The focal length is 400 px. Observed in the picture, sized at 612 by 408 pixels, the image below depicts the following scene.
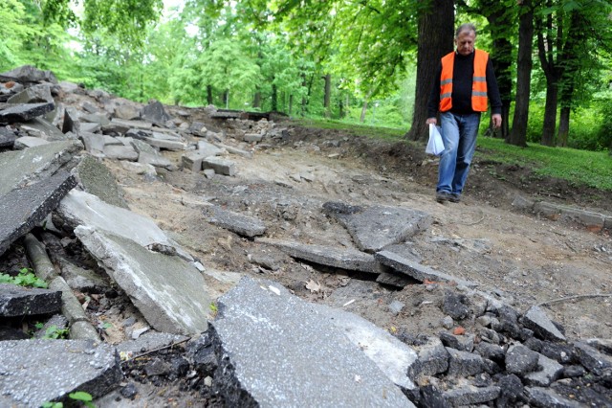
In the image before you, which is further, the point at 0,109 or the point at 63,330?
the point at 0,109

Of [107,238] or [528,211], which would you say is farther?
[528,211]

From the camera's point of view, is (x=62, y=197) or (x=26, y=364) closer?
(x=26, y=364)

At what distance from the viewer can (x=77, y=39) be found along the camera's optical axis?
20453 mm

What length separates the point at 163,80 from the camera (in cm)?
2819

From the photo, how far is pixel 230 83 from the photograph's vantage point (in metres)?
21.6

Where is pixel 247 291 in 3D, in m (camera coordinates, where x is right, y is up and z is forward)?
(-0.31, -0.47, 2.13)

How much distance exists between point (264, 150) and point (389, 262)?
6520 mm

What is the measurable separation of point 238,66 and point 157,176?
1747cm

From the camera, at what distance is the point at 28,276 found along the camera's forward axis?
2.21 meters

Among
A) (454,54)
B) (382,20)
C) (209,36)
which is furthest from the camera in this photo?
(209,36)

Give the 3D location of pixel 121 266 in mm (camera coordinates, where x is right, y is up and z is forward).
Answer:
(-1026, -349, 2227)

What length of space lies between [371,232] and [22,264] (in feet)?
9.57

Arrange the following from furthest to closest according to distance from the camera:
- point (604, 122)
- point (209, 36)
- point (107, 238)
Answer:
point (209, 36) → point (604, 122) → point (107, 238)

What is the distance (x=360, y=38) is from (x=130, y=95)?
20804 mm

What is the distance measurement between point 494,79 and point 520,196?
5.69 feet

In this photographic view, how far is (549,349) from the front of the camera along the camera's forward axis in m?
2.25

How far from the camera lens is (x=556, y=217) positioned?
518cm

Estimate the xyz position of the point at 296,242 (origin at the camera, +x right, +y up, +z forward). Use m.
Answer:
(-0.09, -0.38, 3.96)

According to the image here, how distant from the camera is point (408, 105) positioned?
1480 inches

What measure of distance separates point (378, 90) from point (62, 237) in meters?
10.2

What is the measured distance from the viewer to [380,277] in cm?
338

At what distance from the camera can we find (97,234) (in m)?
2.39
